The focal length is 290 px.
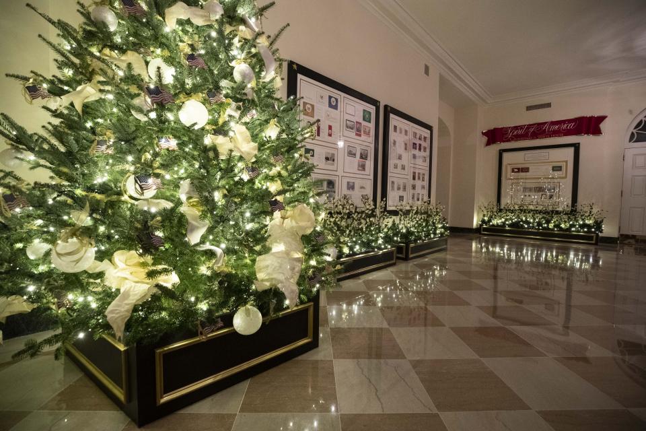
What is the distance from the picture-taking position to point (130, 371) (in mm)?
1176

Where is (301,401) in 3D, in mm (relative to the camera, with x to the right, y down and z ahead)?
(-98, 861, 1356)

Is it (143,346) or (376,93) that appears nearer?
(143,346)

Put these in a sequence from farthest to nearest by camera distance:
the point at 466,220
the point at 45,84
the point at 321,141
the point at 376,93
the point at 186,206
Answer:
1. the point at 466,220
2. the point at 376,93
3. the point at 321,141
4. the point at 45,84
5. the point at 186,206

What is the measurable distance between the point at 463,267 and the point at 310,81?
3.29 meters

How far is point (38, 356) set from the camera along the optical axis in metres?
1.68

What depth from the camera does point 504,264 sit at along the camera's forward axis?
4.48 meters

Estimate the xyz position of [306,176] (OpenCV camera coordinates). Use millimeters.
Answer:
(-95, -226, 1678)

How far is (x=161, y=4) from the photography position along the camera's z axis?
50.4 inches

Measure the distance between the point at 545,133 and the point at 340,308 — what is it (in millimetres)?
8662

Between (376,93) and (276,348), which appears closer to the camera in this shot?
(276,348)

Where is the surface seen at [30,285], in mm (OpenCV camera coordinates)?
(-1184, 282, 1183)

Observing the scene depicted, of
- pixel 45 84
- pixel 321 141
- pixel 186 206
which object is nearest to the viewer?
pixel 186 206

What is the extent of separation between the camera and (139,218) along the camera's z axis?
1.06 metres

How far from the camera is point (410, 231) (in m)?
4.65

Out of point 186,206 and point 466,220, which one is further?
point 466,220

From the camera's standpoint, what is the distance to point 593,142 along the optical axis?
24.5ft

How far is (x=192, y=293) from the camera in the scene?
1.21m

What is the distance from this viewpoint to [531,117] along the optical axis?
8.22m

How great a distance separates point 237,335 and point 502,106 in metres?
9.90

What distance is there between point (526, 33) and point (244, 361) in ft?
22.3

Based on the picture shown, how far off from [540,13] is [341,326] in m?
5.78

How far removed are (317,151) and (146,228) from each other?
114 inches
